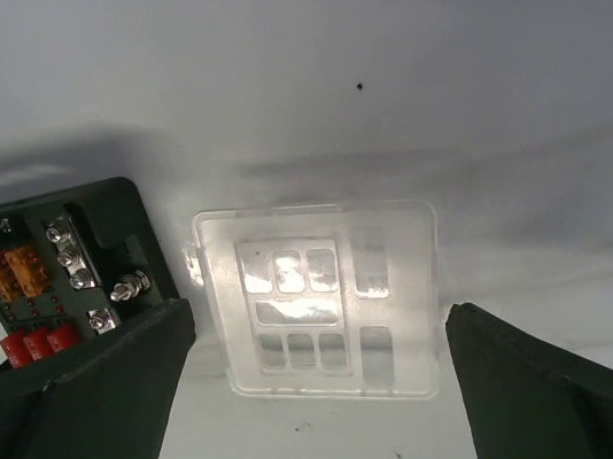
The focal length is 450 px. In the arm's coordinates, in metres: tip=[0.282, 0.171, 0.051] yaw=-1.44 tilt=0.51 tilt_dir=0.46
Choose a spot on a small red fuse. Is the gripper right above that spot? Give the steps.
Small red fuse: at (35, 340)
Going straight down, the gripper lands at: (331, 266)
Error right in the image ≈ -0.117 m
Error up in the image ≈ -0.027 m
Image right, in the arm's axes = (cos(yaw), sin(yaw)) = (cos(-1.44), sin(-1.44)) = (0.130, -0.991)
Image up, in the arm's axes = (-sin(yaw), cos(yaw)) = (0.991, 0.130)
Move = error right * image right + error up * image up = -0.117 * (0.130, -0.991) + (-0.027) * (0.991, 0.130) = (-0.042, 0.112) m
New position = tip + move = (0.282, 0.171) + (-0.042, 0.112) = (0.240, 0.283) m
Distance to move = sqrt((-0.042)^2 + 0.112^2) = 0.120 m
Lined up (within 0.02 m)? 0.120 >= 0.02, so no
